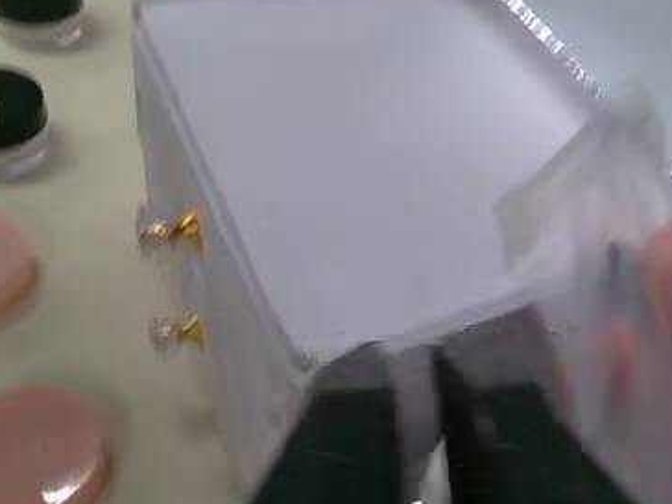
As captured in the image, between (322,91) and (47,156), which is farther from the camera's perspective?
(47,156)

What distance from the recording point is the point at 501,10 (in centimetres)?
27.4

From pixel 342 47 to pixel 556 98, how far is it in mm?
74

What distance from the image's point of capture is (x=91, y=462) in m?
0.26

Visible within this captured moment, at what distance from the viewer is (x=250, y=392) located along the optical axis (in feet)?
0.67

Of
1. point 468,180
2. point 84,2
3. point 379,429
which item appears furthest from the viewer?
point 84,2

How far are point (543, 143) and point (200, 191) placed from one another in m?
0.10

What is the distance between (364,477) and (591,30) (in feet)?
0.79

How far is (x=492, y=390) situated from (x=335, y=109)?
0.529ft

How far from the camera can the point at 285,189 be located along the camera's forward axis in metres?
0.20

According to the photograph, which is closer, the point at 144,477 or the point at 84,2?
the point at 144,477

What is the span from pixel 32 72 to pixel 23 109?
69 millimetres

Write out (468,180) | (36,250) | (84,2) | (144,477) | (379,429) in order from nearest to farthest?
(379,429) < (468,180) < (144,477) < (36,250) < (84,2)

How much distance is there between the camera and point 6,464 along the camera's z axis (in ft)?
0.83

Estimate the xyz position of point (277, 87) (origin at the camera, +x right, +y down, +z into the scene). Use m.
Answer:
(-0.018, -0.051, 0.231)

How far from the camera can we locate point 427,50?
0.26 m

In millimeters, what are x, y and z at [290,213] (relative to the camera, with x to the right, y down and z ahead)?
(-12, -10, 194)

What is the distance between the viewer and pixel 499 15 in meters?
0.27

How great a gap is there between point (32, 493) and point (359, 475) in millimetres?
220

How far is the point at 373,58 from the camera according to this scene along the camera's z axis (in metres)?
0.25

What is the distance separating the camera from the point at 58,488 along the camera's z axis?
0.25 metres

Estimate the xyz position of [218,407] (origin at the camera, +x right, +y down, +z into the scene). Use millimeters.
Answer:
(-42, 57, 264)

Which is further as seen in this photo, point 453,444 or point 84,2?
point 84,2
